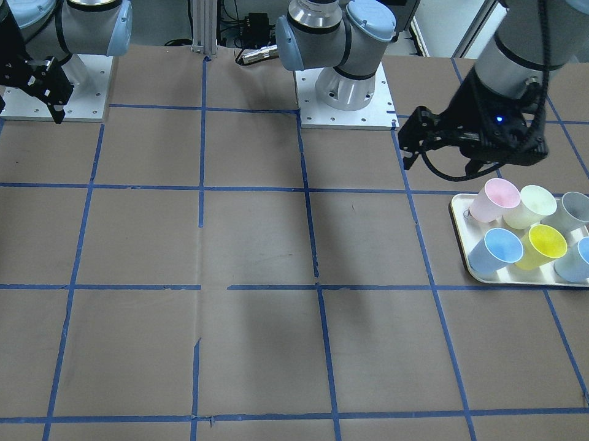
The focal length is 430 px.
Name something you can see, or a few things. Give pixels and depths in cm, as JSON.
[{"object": "yellow plastic cup", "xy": [542, 244], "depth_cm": 89.1}]
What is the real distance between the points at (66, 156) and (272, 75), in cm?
57.4
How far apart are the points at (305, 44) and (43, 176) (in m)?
0.65
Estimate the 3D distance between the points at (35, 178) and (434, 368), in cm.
91.3
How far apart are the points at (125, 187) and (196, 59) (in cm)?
44.5
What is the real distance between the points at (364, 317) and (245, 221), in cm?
31.5
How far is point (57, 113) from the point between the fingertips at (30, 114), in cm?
5.7
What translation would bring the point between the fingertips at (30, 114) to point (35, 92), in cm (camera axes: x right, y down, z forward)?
3.8, -1.1, -6.7
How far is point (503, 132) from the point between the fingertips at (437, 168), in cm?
18.6
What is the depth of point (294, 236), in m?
0.92
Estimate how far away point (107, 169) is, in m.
0.98
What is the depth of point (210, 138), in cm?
103.6
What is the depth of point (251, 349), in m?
0.80
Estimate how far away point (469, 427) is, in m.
0.74
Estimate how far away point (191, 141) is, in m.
1.04
